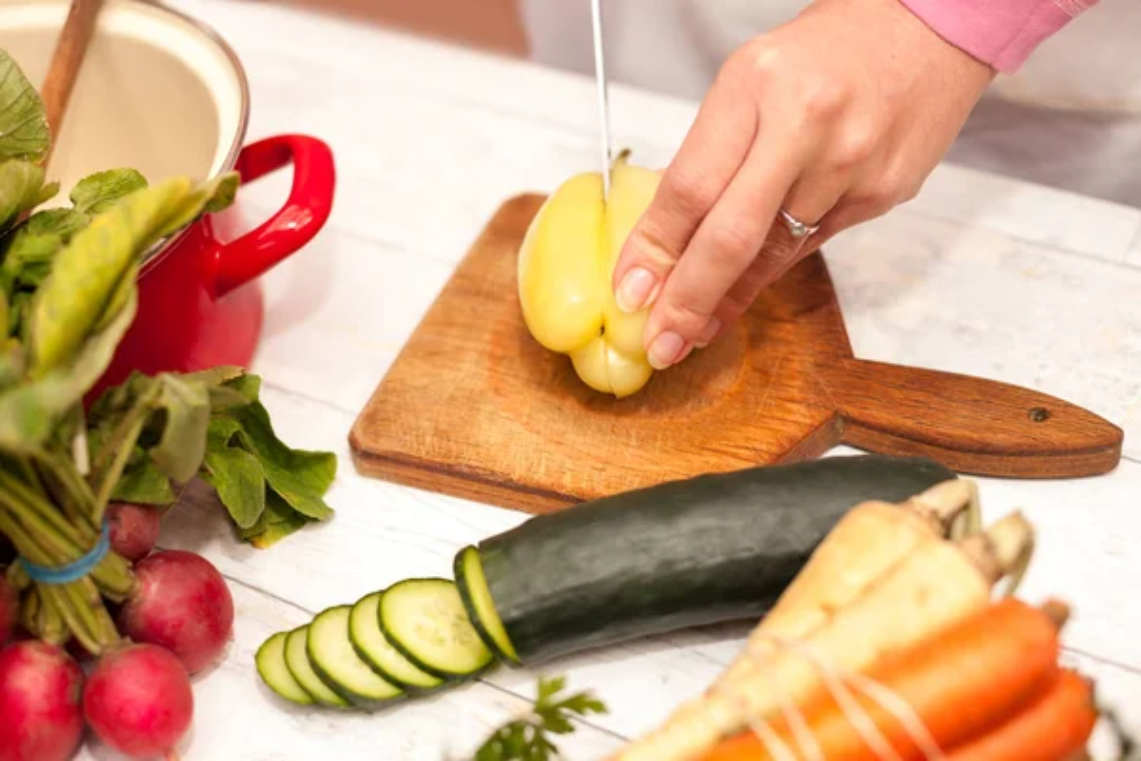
approx. length of the cucumber slice at pixel column 482, row 605: 44 mm
the green zucchini at pixel column 668, row 554 measured width: 50 mm
the red radish at pixel column 179, row 607 - width: 38 mm
depth at the yellow bell pepper at pixel column 586, row 276: 737 mm
